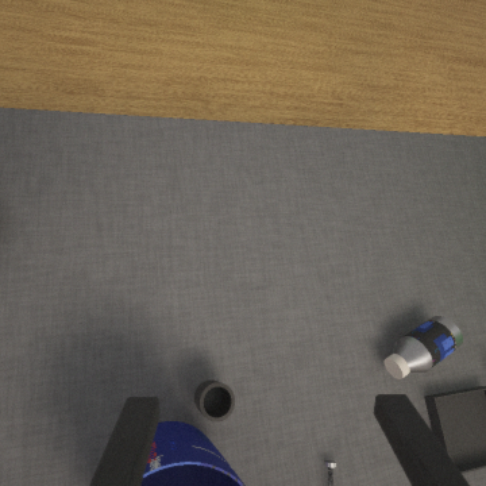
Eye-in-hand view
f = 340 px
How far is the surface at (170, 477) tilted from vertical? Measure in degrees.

90

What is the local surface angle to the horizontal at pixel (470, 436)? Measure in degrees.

0

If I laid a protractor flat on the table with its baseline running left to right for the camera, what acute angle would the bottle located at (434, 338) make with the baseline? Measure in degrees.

27

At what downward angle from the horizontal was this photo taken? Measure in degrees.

66

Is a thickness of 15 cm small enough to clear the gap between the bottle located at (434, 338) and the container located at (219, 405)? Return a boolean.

true

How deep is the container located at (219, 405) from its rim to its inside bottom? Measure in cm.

5

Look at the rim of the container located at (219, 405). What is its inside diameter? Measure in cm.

3

